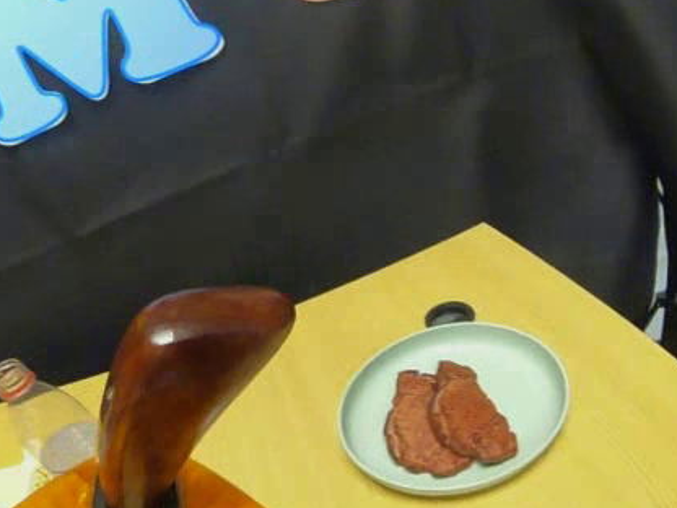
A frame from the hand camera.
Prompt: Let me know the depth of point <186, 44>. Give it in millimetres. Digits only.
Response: 627

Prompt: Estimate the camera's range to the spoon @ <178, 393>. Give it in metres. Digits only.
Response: 0.081

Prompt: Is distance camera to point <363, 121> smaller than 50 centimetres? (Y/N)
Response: N.

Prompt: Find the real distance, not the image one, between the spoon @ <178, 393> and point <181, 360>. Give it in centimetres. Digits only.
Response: 0.8

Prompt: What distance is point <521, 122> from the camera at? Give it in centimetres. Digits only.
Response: 77.0

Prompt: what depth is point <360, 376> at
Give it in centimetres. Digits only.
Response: 50.1

